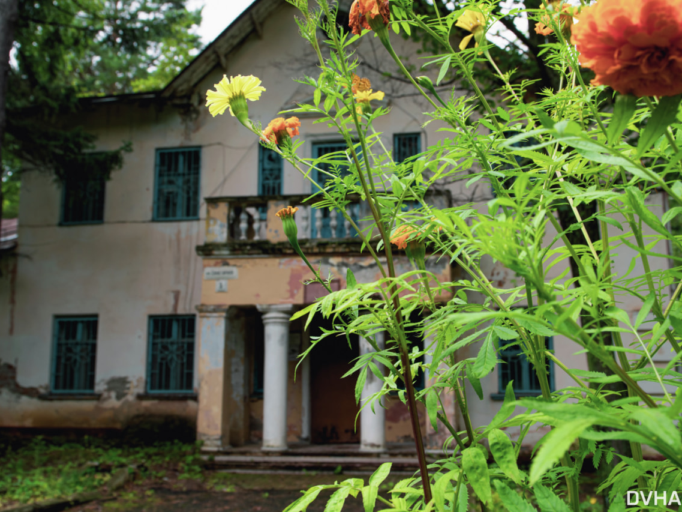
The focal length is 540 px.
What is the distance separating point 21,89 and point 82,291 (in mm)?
3751

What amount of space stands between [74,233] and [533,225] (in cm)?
1120

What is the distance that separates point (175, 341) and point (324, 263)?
12.1 ft

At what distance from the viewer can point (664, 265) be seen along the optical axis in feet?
27.6

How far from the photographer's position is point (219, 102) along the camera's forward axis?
1.41m

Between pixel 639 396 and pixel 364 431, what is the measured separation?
7.29 metres

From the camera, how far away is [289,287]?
8164 millimetres

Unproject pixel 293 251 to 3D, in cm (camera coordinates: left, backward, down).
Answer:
(72, -816, -7)

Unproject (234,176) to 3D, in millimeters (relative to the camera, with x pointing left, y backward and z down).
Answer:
(1982, -10210, -1479)

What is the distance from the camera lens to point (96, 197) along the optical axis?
10.8 meters

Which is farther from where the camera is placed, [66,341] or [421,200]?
[66,341]

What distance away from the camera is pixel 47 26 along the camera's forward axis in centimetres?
1015

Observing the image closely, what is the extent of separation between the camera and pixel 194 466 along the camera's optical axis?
790 cm

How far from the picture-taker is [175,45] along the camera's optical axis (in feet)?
61.7

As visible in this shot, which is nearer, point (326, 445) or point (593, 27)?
point (593, 27)

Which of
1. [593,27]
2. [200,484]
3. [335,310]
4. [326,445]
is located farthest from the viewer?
[326,445]

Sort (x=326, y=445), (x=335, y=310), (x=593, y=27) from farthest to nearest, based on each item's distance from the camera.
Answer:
(x=326, y=445) > (x=335, y=310) > (x=593, y=27)

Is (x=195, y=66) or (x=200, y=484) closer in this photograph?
(x=200, y=484)

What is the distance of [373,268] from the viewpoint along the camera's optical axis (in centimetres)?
791

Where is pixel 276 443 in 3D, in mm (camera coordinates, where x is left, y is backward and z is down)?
(940, -7928, 2720)

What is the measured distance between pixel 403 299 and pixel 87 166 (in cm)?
1004

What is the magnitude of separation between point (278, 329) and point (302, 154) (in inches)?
140

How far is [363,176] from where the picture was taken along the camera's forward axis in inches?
45.7
